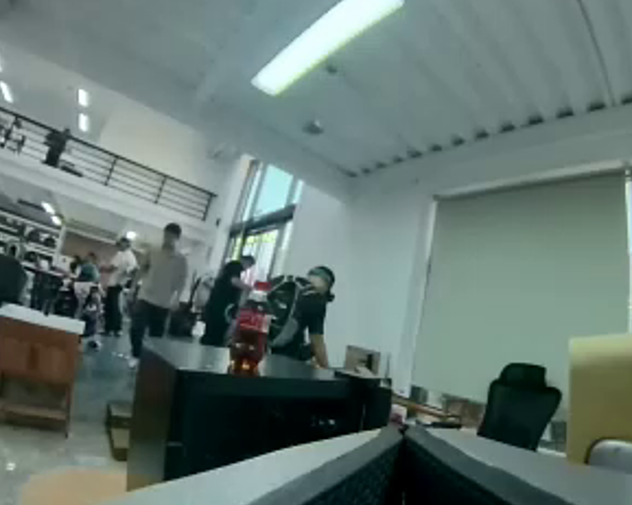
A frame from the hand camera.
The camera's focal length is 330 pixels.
depth check: point (431, 33) vs point (486, 348), which is farther
Point (486, 348).
I'm wondering how far point (541, 112) is from point (486, 348). No need to be exact.
182 centimetres.
depth of point (541, 112)
No need to be exact.
191 centimetres.
